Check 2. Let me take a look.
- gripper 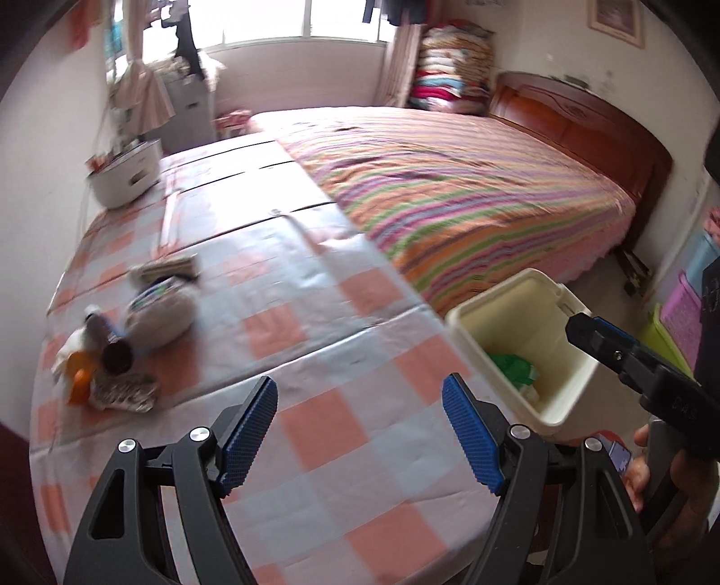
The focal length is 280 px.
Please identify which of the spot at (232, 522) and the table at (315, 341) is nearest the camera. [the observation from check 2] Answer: The spot at (232, 522).
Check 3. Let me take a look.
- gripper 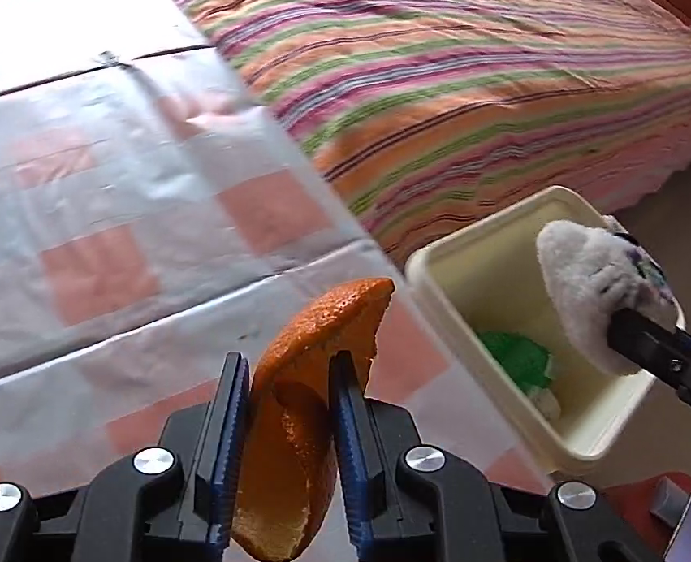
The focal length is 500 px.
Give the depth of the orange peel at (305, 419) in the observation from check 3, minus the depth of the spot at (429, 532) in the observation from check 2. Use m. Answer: -0.042 metres.
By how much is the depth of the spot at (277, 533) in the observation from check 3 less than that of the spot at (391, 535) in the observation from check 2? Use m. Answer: 0.046 metres.
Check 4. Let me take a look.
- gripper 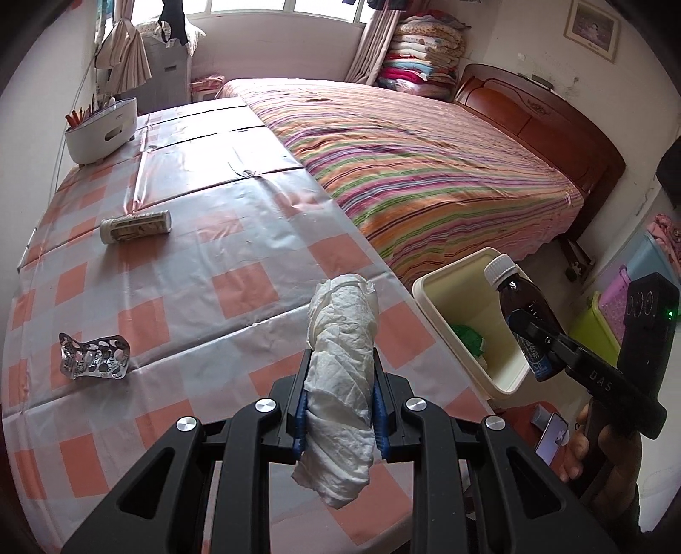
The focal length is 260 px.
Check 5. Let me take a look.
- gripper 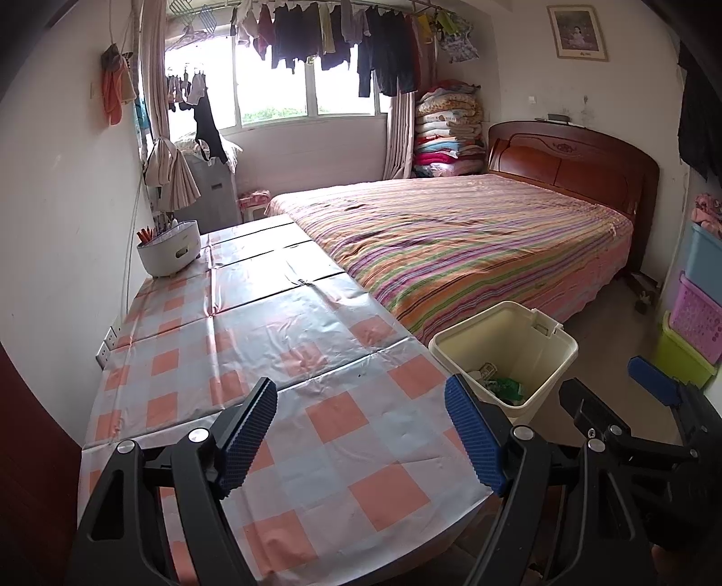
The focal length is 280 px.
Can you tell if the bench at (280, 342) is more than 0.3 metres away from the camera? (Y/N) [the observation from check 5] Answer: Y.
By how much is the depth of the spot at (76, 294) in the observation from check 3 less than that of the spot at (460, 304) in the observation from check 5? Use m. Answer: 0.304 metres.
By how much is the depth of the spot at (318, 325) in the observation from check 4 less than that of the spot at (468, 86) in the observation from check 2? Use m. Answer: 1.645 metres.
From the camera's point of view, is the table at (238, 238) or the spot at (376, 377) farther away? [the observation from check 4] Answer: The table at (238, 238).
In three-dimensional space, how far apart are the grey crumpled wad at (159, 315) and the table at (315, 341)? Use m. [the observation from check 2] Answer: 0.157 metres.
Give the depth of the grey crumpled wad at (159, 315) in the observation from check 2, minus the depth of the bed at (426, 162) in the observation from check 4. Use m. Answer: -0.301 metres.
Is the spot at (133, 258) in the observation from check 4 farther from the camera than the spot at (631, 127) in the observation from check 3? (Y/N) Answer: N.
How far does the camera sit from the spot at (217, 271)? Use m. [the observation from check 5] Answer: 0.663 metres.
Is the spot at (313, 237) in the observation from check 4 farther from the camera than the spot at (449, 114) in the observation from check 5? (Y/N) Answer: N.
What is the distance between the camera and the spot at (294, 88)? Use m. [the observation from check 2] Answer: 1.941 metres.
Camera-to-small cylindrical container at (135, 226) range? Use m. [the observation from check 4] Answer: 0.238 metres.
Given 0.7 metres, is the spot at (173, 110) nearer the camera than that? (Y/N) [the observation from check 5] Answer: N.
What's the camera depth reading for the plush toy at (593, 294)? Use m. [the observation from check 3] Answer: 0.202 metres.
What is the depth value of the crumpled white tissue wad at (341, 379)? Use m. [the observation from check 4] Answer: 0.085 metres.
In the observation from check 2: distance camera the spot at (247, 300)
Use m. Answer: 0.288 metres.
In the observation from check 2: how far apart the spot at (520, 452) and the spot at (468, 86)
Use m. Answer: 2.784 metres.
